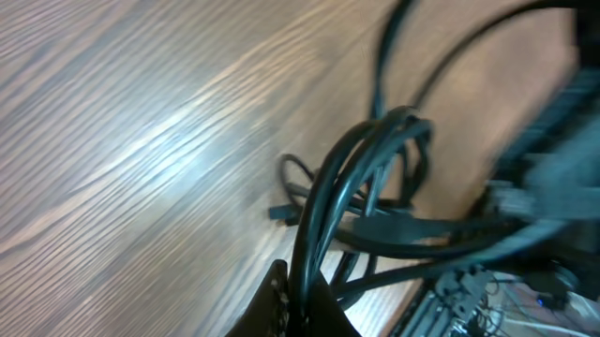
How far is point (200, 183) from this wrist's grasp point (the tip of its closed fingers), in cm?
24.8

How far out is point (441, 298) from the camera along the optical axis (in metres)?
0.382

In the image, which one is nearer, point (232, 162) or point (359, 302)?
point (232, 162)

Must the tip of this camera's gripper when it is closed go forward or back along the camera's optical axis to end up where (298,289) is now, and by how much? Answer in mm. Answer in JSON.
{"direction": "back", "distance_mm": 20}

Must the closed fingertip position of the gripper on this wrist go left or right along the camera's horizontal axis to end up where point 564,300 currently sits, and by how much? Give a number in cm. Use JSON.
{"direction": "right", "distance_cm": 25.6}

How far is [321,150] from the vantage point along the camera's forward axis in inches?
14.69

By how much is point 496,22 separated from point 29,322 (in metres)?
0.728

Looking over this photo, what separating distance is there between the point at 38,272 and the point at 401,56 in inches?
18.94

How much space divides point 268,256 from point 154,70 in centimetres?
23.2

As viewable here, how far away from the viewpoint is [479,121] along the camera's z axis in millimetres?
475

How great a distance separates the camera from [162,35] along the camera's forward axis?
32.2 centimetres

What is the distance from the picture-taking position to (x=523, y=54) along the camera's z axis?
53.0 cm

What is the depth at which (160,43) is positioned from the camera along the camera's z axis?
321 millimetres

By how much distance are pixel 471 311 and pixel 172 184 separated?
1.298 feet

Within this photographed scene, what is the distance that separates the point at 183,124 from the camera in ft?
1.049

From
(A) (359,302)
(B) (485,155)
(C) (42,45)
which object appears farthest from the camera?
(B) (485,155)

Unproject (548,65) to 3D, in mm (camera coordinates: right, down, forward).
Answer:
(454, -189, 552)

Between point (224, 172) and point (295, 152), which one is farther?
point (295, 152)

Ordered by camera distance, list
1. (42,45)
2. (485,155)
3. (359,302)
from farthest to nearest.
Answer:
(485,155), (359,302), (42,45)

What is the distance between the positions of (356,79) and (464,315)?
0.336 meters

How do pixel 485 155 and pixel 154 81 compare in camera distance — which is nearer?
pixel 154 81

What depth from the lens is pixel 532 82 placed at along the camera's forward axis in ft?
1.743

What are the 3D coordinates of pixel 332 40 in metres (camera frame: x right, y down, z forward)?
(0.041, -0.168, 0.397)

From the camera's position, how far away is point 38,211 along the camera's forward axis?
0.880ft

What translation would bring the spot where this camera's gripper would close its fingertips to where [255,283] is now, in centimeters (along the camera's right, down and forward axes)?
(-4.8, 9.0, 23.3)

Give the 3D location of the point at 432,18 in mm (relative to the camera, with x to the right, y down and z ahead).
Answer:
(202, -232, 465)

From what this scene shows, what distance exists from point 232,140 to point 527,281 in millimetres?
338
